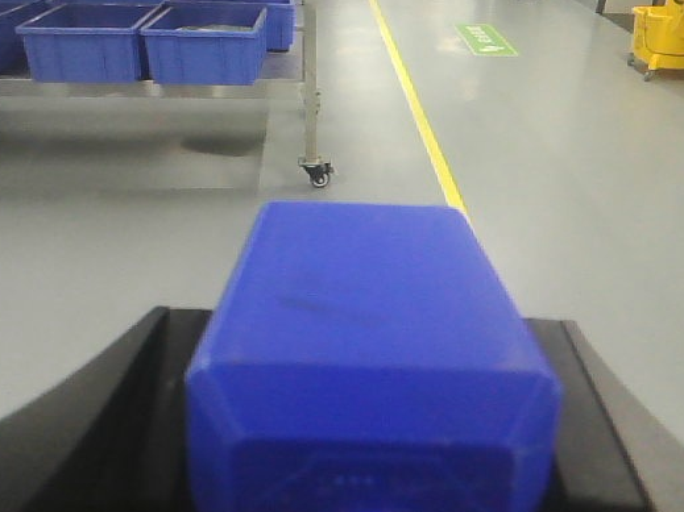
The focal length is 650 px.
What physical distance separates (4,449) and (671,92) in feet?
11.87

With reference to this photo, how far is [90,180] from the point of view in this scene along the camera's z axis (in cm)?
229.3

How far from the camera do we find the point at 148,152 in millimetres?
2504

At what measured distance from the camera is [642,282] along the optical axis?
1847mm

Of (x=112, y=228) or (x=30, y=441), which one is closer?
(x=30, y=441)

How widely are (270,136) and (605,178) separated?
1.30m

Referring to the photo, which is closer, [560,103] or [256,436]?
[256,436]

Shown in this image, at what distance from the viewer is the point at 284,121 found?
9.081 ft

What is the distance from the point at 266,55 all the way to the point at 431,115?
2.880 feet

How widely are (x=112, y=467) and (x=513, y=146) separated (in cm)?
266.6

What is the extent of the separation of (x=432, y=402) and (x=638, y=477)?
26 mm

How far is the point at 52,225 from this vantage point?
2035 mm

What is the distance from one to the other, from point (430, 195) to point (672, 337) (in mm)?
893

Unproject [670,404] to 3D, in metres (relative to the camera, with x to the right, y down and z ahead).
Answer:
(0.718, 0.325, 1.459)

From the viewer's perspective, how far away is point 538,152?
2.57 metres

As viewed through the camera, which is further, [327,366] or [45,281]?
[45,281]

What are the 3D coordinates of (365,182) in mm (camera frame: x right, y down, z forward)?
(84, -263, 2306)

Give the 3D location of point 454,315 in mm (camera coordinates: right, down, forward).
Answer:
(15, 8, 87)

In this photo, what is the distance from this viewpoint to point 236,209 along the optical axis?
2126 millimetres

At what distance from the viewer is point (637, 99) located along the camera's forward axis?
308.2 centimetres

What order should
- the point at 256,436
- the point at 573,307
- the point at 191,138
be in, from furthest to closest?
the point at 191,138, the point at 573,307, the point at 256,436

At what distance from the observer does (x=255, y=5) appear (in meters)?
2.32

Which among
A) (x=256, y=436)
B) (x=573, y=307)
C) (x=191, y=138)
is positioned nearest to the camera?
(x=256, y=436)
